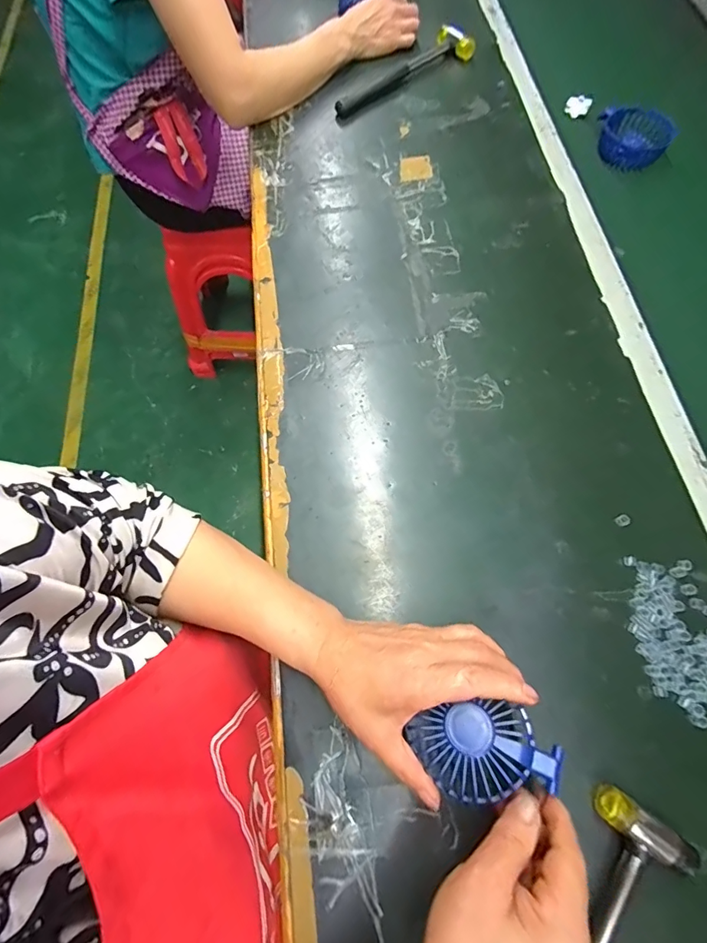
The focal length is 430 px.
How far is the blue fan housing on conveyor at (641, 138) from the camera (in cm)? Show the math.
Edges: (598, 136), (676, 135)
Physical size ≈ 10.9 cm
Size in the image = √((676 − 598)² + (136 − 135)²) = 78 px
Depth = focal length × physical size / size in the image = 430 × 10.9 / 78 = 60.1 cm
